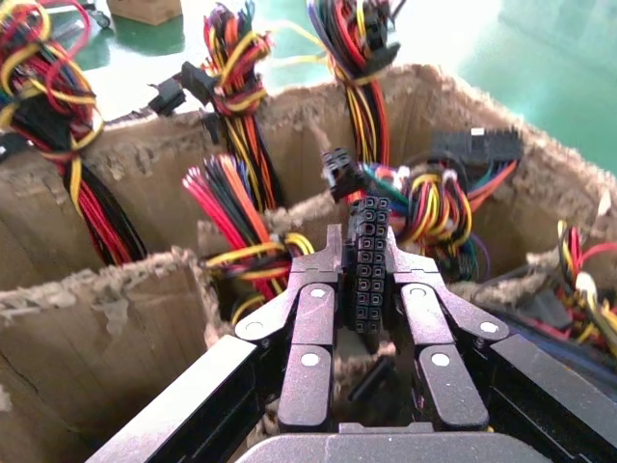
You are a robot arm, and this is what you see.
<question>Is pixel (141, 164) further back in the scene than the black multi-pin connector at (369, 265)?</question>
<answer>Yep</answer>
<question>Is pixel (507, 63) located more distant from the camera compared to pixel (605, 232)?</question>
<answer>Yep</answer>
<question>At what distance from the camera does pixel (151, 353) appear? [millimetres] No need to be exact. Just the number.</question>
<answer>221</answer>
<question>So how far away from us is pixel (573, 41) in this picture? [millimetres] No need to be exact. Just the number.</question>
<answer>2792</answer>
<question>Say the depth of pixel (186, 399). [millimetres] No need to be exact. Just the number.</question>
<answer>79</answer>
